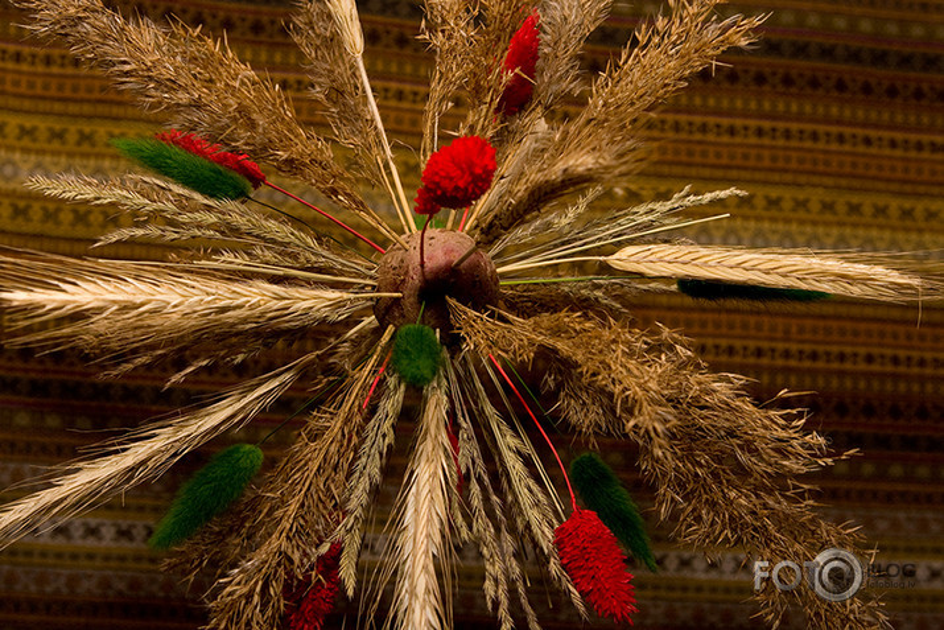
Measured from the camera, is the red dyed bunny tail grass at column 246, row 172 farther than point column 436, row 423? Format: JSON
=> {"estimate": true}
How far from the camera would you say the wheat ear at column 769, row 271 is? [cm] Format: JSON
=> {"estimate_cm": 33.2}
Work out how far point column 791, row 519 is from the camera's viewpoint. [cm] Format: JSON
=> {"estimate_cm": 34.9}
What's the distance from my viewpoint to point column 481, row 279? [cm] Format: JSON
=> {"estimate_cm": 37.9}
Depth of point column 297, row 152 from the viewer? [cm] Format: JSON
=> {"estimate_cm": 37.4}
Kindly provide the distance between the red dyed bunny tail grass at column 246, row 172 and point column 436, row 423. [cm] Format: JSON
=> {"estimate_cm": 15.1}
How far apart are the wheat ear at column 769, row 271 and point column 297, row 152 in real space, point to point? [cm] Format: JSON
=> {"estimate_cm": 19.4}
